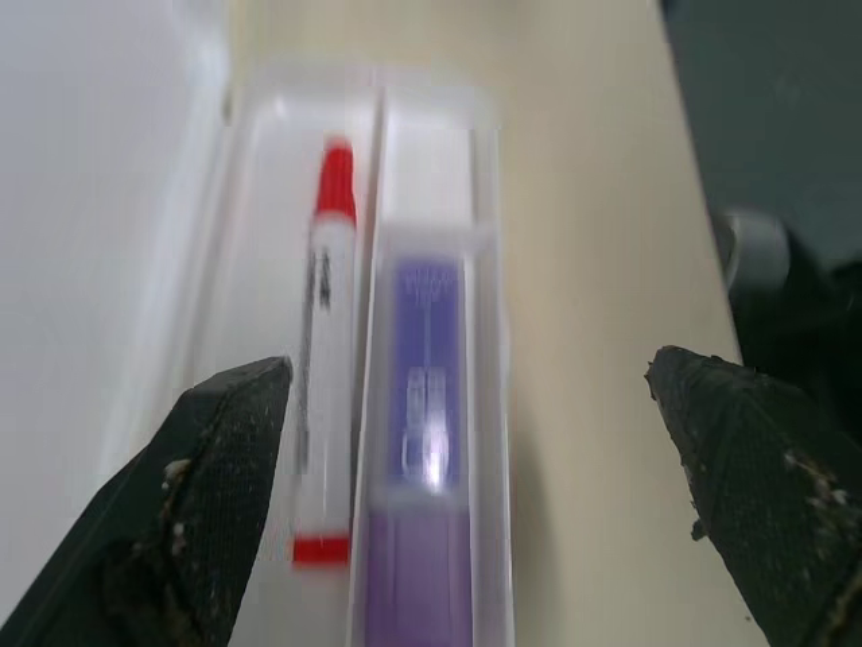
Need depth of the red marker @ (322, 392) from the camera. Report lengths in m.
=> 0.152
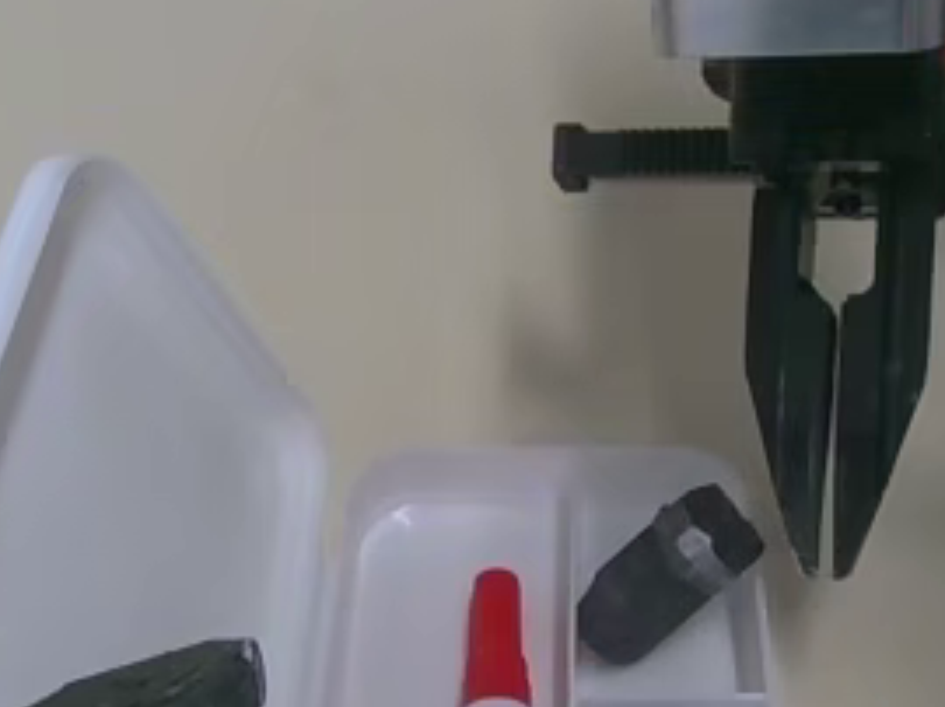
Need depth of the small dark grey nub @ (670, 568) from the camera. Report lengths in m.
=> 0.274
